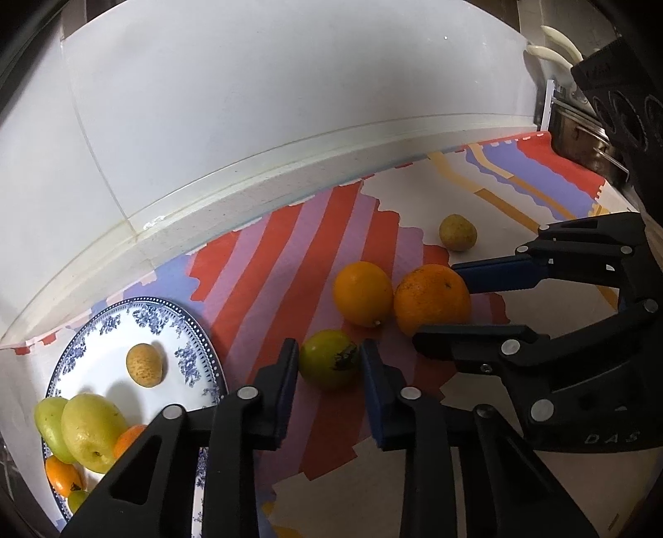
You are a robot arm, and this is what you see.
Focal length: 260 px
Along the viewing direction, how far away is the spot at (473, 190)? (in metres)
0.232
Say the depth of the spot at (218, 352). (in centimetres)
14.4
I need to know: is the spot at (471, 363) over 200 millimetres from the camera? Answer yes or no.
No.
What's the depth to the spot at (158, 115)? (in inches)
5.0
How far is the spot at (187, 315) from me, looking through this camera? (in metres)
0.150
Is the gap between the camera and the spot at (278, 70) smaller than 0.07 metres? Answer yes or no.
No.
